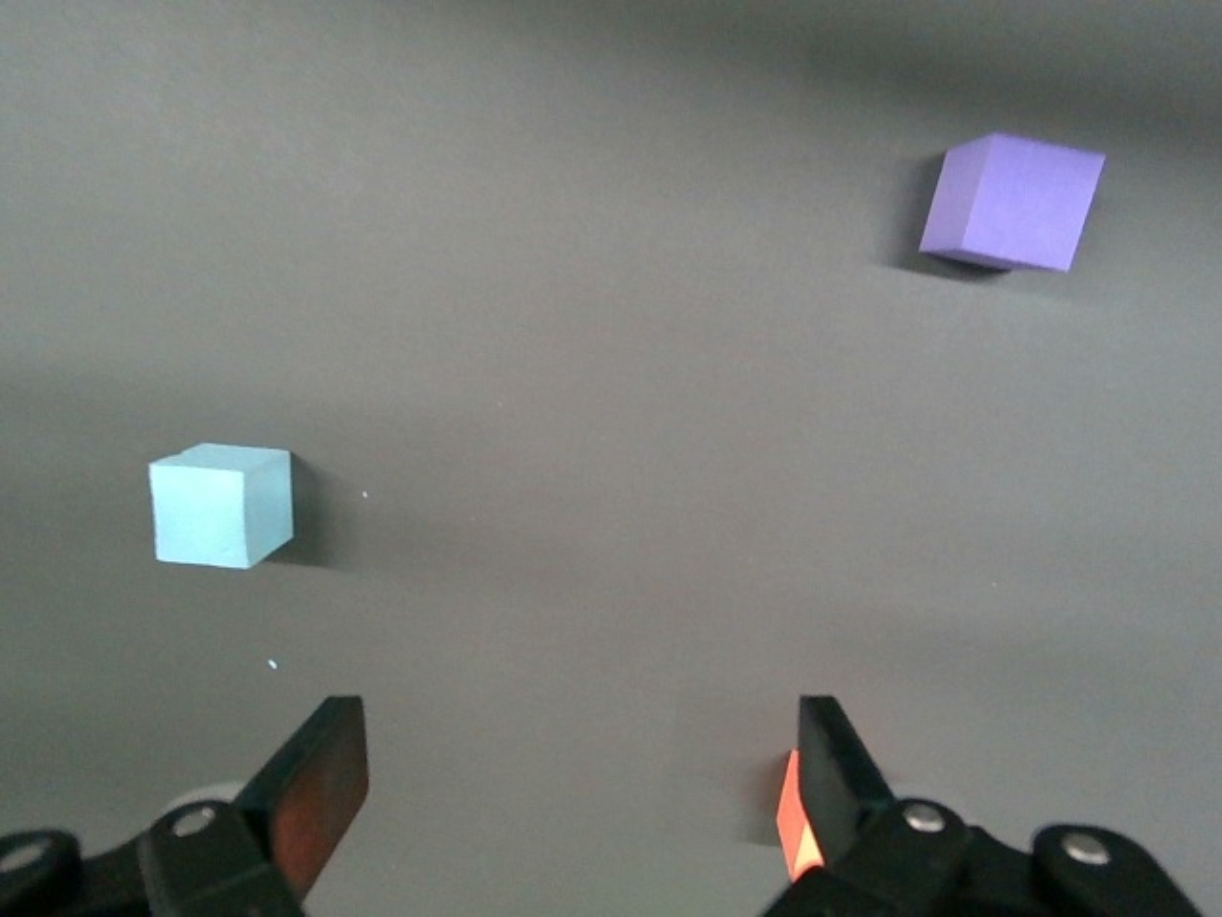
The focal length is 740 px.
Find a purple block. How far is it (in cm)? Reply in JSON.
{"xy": [1012, 199], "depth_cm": 38.9}
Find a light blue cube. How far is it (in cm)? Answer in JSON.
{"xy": [222, 497], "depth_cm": 44.2}
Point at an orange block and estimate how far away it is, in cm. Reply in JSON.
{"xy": [791, 841], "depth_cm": 50.9}
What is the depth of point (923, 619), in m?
0.512
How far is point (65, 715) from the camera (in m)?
0.549
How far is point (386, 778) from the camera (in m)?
0.555
